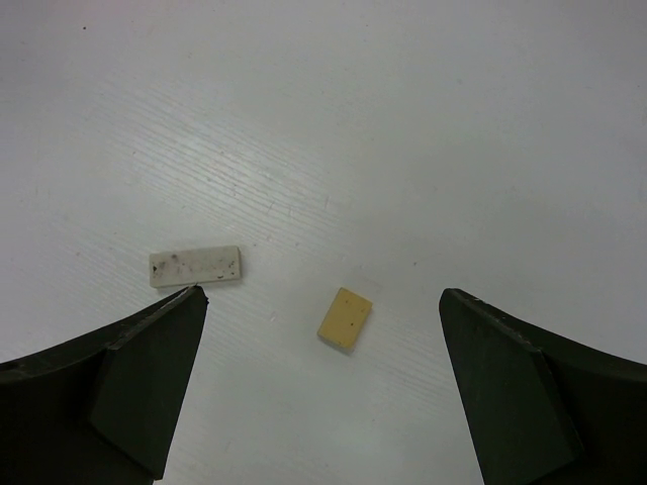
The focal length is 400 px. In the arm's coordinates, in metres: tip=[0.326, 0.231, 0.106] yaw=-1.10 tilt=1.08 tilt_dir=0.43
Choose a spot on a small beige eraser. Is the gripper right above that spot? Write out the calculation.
Small beige eraser: pixel (340, 328)
Where the gripper would land: (310, 311)
Gap right in the picture: about 0.018 m
Gap up in the picture: about -0.011 m
Picture right, in the arm's axes = (cos(yaw), sin(yaw)) = (cos(-1.10), sin(-1.10)) = (0.454, -0.891)
Picture up, in the arm's axes = (-sin(yaw), cos(yaw)) = (0.891, 0.454)
Move = gap right * picture right + gap up * picture up = 0.018 * (0.454, -0.891) + (-0.011) * (0.891, 0.454) = (-0.002, -0.021) m
New position = tip + move = (0.326, 0.231) + (-0.002, -0.021) = (0.324, 0.210) m
Length of the move = sqrt((-0.002)^2 + (-0.021)^2) = 0.021 m
Lined up (within 0.02 m)? 0.021 >= 0.02, so no
